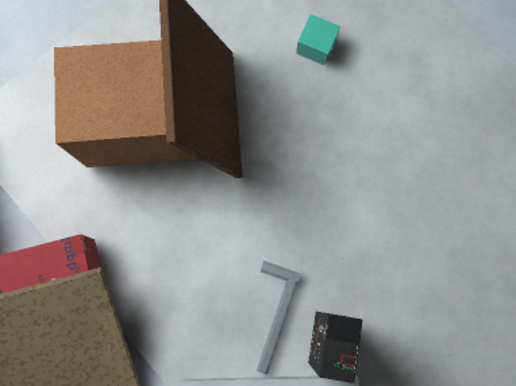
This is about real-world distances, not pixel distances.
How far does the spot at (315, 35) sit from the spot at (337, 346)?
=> 9.5 in
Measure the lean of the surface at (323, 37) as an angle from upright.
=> 90 deg
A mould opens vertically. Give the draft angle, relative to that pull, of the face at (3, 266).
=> 90 deg
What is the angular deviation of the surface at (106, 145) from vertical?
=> 1 deg
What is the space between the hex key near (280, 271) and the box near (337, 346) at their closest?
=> 0.8 in
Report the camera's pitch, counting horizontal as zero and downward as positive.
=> 81 deg
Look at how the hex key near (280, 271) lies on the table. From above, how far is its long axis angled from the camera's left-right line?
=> 71 deg
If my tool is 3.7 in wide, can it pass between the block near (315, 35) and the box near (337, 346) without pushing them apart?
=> Yes
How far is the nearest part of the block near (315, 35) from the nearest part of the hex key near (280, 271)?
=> 6.5 in
